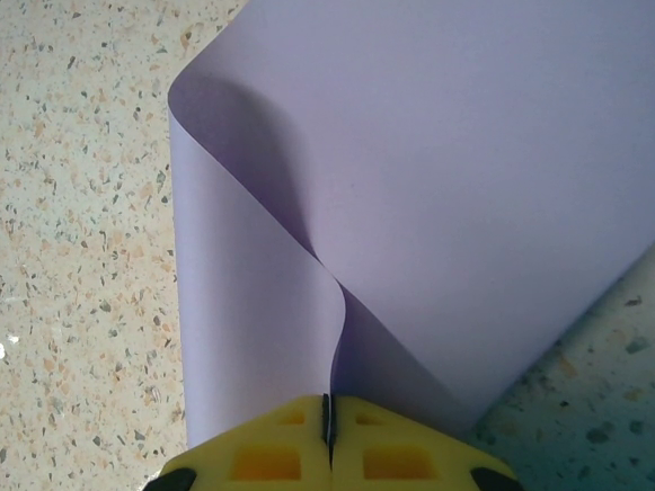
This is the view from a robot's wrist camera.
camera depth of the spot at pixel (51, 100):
0.141 meters
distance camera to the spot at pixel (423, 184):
0.088 meters
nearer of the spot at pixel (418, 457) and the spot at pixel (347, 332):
the spot at pixel (418, 457)
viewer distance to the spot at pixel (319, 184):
0.098 meters
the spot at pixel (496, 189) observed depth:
0.082 meters
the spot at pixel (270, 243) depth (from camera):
0.102 meters
